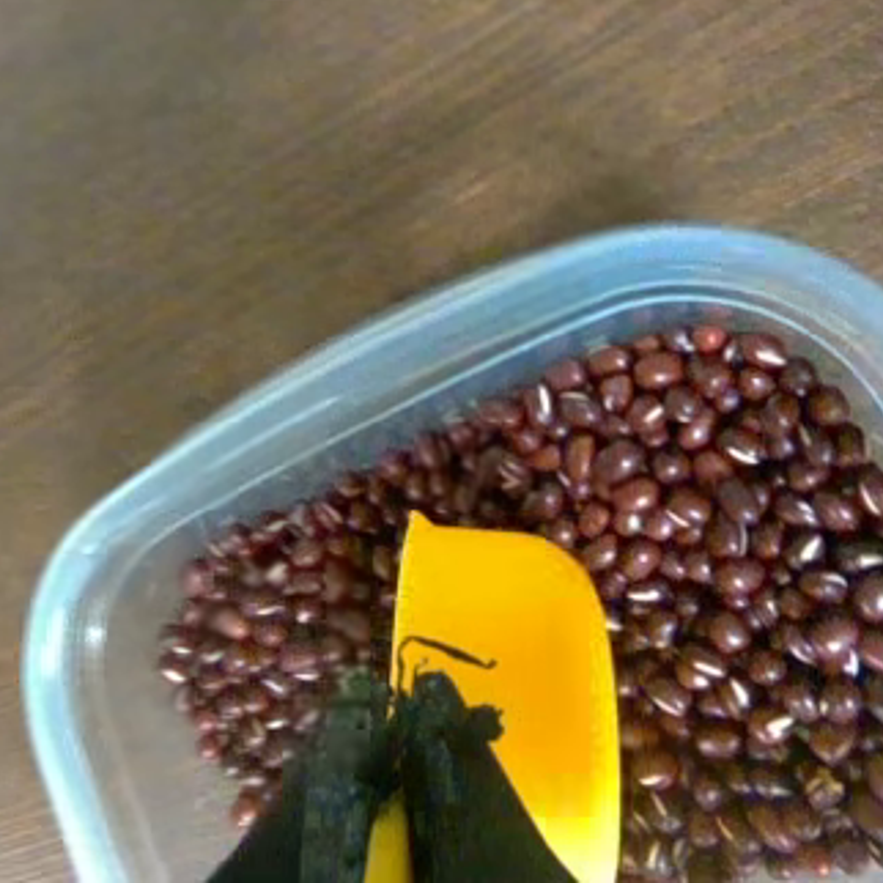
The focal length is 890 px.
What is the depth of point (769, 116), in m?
0.18
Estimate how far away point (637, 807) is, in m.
0.15
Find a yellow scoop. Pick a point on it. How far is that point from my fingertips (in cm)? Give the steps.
Where the fingertips would meet: at (404, 715), depth ≈ 9.5 cm
Yellow scoop: at (497, 596), depth ≈ 12.3 cm
Forward = object depth - fingertip depth = 12.3 - 9.5 = 2.8 cm
Right of the fingertips ≈ 1.3 cm
Down from the fingertips ≈ -0.6 cm
Total distance = √(forward² + right² + down²) = √(2.8² + 1.3² + (-0.6)²) = 3.1 cm
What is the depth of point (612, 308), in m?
0.13
